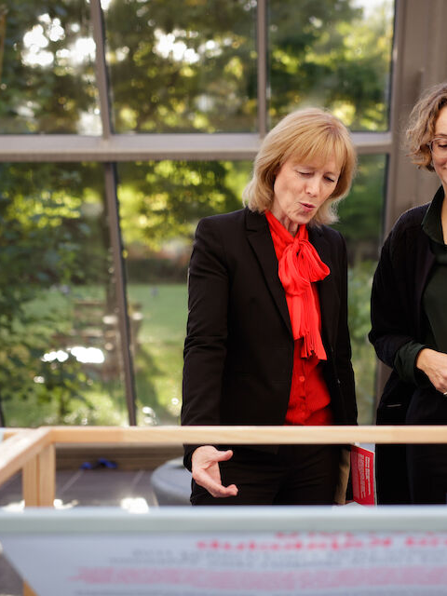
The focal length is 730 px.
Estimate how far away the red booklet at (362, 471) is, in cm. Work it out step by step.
Edges: (361, 445), (363, 505)
True span ≈ 13.8 cm
Span in the image = √((363 - 361)² + (505 - 445)²) = 60 px
Depth = focal length · true span / span in the image = 730 · 13.8 / 60 = 167.9 cm
